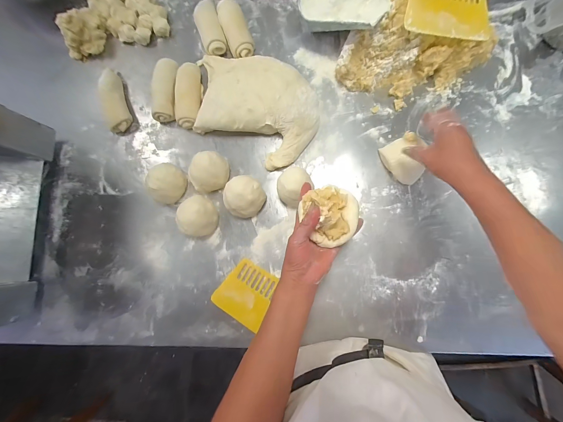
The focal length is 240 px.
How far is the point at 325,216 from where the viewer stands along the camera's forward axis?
35.7 cm

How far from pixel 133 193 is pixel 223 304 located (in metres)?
0.337

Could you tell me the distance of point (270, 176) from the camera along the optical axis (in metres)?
0.537

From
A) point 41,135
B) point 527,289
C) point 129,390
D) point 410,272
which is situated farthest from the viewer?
point 129,390

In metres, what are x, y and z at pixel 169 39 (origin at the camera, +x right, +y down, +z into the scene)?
(-0.278, -0.427, 0.599)

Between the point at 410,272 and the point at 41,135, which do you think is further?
the point at 41,135

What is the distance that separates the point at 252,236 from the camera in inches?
20.63

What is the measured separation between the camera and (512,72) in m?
0.500

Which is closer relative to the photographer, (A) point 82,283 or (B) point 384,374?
(B) point 384,374

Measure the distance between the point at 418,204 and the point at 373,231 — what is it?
106 mm

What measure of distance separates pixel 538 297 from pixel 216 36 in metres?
0.737

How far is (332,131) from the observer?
53.7 centimetres

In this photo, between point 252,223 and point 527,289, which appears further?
point 252,223

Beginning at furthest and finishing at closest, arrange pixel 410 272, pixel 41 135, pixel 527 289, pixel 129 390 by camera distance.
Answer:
pixel 129 390 → pixel 41 135 → pixel 410 272 → pixel 527 289

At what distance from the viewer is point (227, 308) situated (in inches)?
19.53

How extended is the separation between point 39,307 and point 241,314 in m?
0.457

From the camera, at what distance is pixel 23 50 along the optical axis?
837 mm

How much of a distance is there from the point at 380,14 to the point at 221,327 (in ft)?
2.280

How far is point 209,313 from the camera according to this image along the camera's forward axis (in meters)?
0.505

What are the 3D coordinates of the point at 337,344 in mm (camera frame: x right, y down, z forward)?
(97, 233, 418)

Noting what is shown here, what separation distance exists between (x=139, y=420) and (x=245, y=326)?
54.12 inches

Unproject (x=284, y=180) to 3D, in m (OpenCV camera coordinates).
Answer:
(0.006, -0.061, 0.482)

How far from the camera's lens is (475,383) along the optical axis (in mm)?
1065
